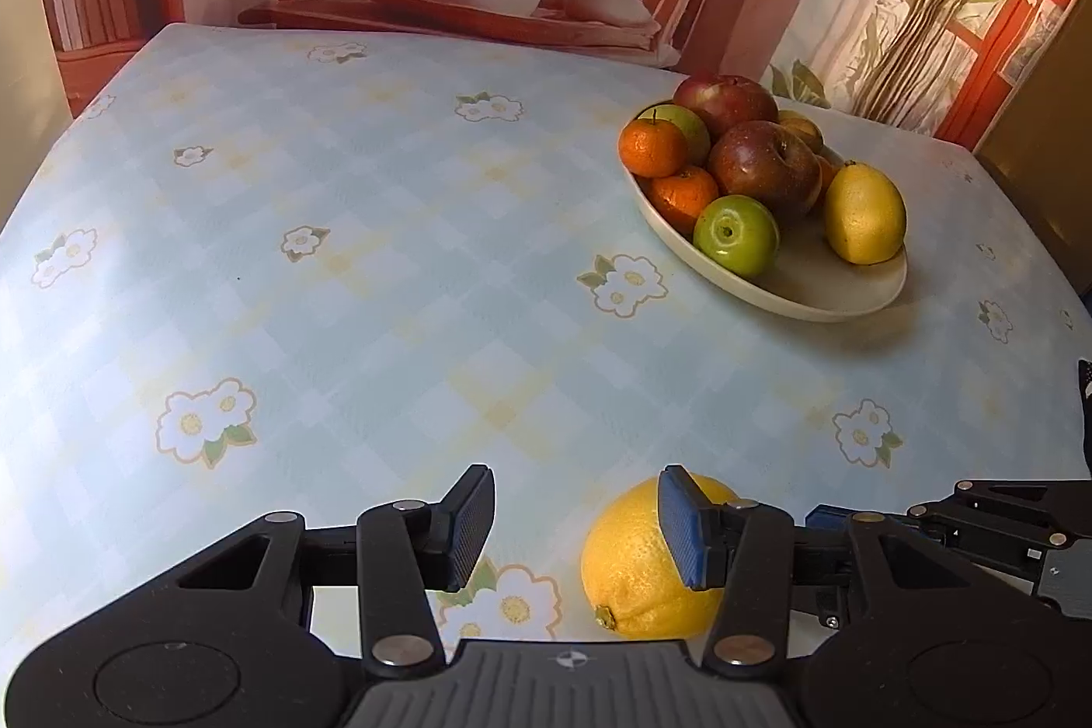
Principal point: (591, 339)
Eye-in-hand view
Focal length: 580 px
[request] From the gripper camera's point of view, where exactly is the lemon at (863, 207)? Please answer with x, y, z in inches using the axes x forward, y left, z up.
[reply] (12.3, -6.8, 3.2)
[request] Determine the 3D coordinates of the green apple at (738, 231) in the camera frame, defined as x forward, y left, z up, and express them in inches.
[reply] (10.7, -3.1, 2.1)
